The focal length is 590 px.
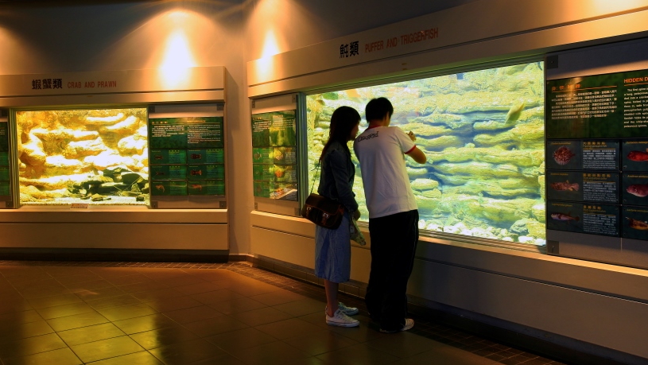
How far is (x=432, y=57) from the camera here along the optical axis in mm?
5006

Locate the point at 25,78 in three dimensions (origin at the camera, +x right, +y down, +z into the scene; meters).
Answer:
(-4.34, -1.52, 8.55)

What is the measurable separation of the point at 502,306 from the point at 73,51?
7.07m

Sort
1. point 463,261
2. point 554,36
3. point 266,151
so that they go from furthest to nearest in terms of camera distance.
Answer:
point 266,151
point 463,261
point 554,36

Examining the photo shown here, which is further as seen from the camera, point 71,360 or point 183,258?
point 183,258

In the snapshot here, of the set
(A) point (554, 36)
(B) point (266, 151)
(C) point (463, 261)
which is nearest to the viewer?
(A) point (554, 36)

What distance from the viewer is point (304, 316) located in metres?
5.52

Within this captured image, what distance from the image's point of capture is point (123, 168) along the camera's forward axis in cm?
890

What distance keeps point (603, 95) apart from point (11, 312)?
5.61 meters

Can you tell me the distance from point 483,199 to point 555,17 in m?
1.65

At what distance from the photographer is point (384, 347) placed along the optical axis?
4.60 meters

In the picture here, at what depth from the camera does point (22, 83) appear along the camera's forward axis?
8566 millimetres

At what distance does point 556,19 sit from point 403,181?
165cm

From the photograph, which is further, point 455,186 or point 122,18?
point 122,18

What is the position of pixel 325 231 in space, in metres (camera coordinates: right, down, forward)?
(0.01, 0.42, 5.15)

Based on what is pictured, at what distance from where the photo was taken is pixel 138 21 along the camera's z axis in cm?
844

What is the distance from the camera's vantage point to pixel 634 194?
381 centimetres

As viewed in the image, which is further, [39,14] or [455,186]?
[39,14]

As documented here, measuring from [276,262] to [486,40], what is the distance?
411cm

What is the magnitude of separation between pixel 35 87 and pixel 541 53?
23.6ft

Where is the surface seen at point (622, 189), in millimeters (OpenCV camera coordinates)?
(1942, 46, 3860)

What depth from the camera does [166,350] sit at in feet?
15.2

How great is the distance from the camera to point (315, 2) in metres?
6.67
